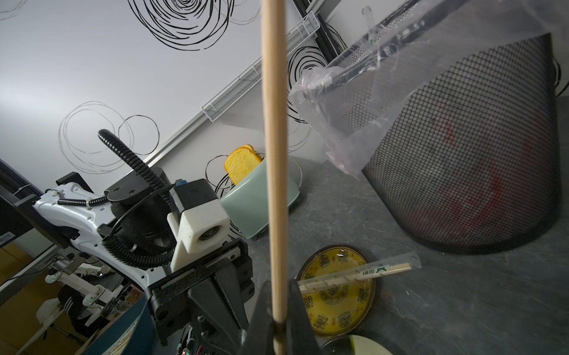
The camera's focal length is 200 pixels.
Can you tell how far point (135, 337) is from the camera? about 52.6 cm
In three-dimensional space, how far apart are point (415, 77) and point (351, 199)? about 36.8 cm
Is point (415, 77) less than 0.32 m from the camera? yes
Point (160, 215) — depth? about 21.0 cm
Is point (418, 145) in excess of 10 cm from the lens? yes
